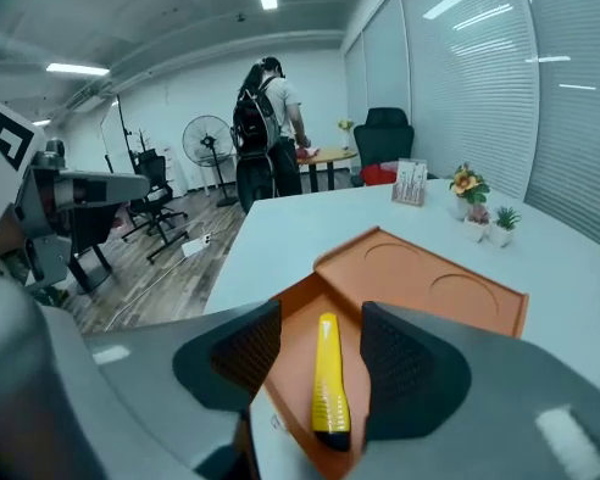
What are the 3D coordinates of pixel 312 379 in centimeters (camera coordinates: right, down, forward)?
(1.0, 16.0, 18.9)

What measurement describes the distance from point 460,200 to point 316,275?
0.414 metres

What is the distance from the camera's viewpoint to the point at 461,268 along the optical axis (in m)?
0.182

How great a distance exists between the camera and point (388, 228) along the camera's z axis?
16.39 inches

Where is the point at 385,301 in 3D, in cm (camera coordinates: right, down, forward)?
(9.0, 6.9, 18.3)

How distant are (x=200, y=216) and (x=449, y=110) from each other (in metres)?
3.041

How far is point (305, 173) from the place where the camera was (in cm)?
350.9

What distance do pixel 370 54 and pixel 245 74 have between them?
2.282m

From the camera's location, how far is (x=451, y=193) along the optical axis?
0.515m

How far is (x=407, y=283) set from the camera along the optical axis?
19.5 centimetres

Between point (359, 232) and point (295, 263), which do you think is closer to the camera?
point (295, 263)

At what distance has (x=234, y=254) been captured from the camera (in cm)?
42.4

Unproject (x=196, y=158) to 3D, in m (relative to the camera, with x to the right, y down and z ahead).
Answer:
(-1.642, -1.209, 2.571)

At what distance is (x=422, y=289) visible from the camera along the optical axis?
7.17 inches

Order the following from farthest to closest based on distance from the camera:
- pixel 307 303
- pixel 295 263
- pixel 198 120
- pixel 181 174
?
pixel 181 174, pixel 198 120, pixel 295 263, pixel 307 303

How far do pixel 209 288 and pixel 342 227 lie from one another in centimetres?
128.1

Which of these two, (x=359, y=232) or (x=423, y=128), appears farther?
(x=423, y=128)

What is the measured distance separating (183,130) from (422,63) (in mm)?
4109

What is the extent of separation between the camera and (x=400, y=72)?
104.9 centimetres

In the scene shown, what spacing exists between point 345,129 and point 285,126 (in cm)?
76.3

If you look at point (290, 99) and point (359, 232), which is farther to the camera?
point (290, 99)

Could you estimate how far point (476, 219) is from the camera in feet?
0.971

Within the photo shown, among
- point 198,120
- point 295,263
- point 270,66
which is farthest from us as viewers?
point 198,120
